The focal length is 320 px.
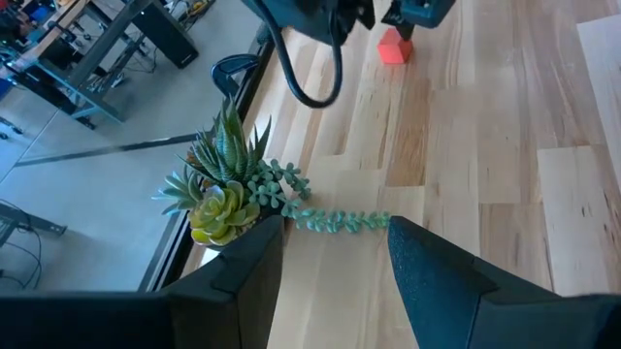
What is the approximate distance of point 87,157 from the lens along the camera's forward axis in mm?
3198

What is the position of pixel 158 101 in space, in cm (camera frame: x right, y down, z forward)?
(-154.7, -76.5, 314.6)

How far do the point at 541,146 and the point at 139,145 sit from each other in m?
3.101

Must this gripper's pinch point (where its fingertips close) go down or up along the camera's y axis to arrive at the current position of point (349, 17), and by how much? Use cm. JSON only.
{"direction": "up", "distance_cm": 15.7}

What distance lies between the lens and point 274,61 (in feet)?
1.784

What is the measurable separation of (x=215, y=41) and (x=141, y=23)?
0.702m

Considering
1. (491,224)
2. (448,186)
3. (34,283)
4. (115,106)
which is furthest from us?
(115,106)

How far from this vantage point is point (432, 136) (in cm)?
31.4

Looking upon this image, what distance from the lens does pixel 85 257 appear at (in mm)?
2218

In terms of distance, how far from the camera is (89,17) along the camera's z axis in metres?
3.378

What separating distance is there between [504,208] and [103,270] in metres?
2.419

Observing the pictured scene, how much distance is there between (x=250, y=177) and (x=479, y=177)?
0.672 ft

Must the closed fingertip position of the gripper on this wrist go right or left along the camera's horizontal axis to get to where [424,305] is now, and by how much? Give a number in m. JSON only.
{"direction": "right", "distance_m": 0.019}

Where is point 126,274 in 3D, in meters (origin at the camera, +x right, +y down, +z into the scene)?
(-1.130, 0.594, 1.896)

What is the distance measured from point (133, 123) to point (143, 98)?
40.7 centimetres

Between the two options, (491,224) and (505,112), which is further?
(505,112)

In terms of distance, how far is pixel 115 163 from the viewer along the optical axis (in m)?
2.831

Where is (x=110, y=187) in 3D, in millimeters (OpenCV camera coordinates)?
(-1700, 86, 2621)

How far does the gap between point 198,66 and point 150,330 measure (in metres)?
3.514

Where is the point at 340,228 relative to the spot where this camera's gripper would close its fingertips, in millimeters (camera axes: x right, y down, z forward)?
(17, 31, 198)

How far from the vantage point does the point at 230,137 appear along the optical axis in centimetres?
28.6

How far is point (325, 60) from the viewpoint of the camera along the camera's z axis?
0.474 metres

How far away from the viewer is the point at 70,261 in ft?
7.492

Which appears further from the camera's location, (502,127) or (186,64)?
(186,64)

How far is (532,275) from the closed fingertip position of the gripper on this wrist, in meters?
0.185

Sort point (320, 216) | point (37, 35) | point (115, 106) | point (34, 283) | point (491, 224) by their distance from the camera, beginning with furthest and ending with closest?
point (115, 106), point (37, 35), point (34, 283), point (320, 216), point (491, 224)

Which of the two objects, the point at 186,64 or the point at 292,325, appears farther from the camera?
the point at 186,64
